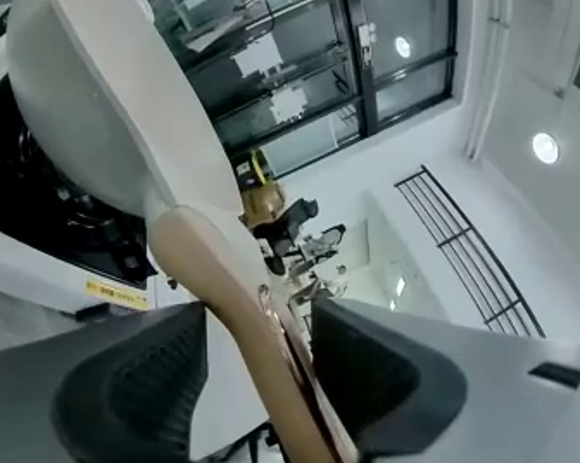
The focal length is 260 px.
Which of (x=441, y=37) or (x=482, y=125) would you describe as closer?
(x=441, y=37)

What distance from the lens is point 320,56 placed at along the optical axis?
2598 millimetres

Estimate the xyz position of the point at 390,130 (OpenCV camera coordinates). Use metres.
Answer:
(1.643, -1.545, 3.836)

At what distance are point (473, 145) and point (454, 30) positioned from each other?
2.09m

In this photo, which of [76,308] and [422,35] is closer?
[76,308]

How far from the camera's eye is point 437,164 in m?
4.55

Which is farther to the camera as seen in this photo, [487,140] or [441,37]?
[487,140]

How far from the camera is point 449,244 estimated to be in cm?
401.1

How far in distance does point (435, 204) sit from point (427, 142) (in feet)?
3.54

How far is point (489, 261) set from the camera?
3747 mm

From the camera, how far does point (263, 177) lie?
368.9 centimetres

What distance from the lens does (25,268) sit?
119 millimetres

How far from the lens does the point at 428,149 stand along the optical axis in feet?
14.08

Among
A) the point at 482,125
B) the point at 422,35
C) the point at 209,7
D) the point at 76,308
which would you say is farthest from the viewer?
the point at 482,125

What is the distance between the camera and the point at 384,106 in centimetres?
363.2

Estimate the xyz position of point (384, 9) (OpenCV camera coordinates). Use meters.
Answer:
(1.228, -2.573, 2.358)

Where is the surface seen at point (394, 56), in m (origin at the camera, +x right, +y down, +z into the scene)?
(1.507, -2.312, 2.957)

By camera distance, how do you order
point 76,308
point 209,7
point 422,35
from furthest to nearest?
point 422,35, point 209,7, point 76,308

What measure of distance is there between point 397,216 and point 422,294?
54.73 inches

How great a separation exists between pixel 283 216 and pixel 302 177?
5.288 ft

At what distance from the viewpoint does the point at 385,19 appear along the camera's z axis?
8.135 feet

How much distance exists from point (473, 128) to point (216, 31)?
4.44 meters

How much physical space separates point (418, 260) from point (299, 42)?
11.788 ft
